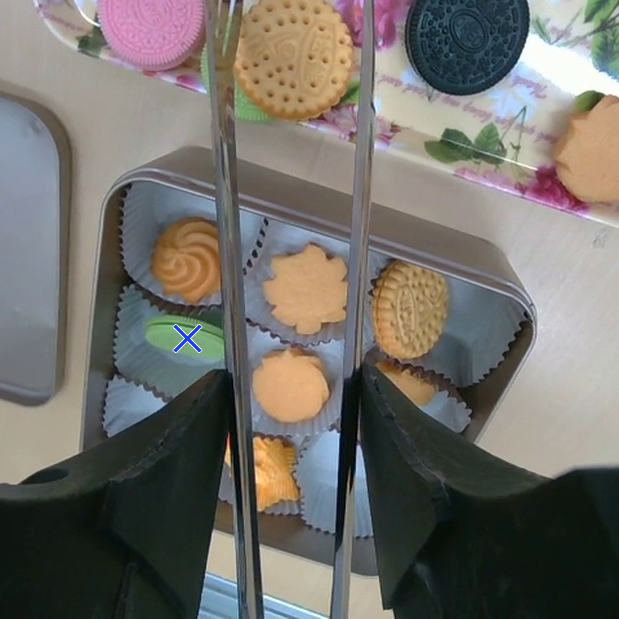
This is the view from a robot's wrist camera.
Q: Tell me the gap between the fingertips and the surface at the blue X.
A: 122 mm
